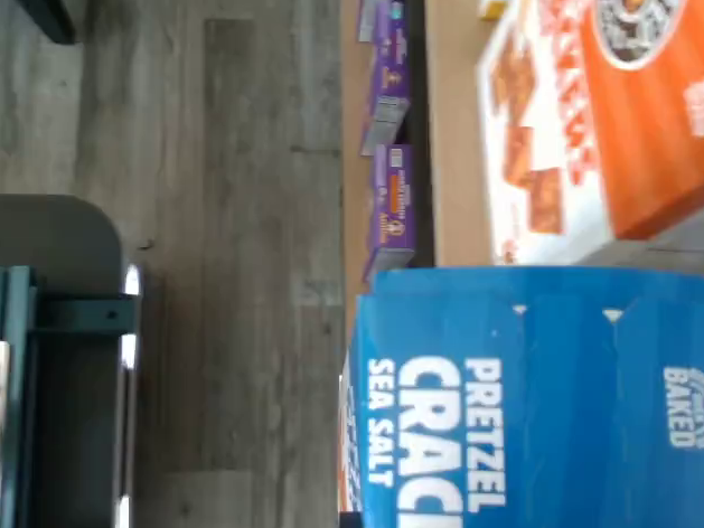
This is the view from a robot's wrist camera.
What's the distance from my viewpoint to pixel column 200, row 129?
[A] 76cm
[B] 51cm
[C] 115cm
C
Which is farther away in this picture, pixel column 255, row 161 or pixel column 476, row 208?
[A] pixel column 476, row 208
[B] pixel column 255, row 161
B
Which has more distance from the camera: pixel column 522, row 153 or pixel column 75, row 65?
[A] pixel column 75, row 65
[B] pixel column 522, row 153
A
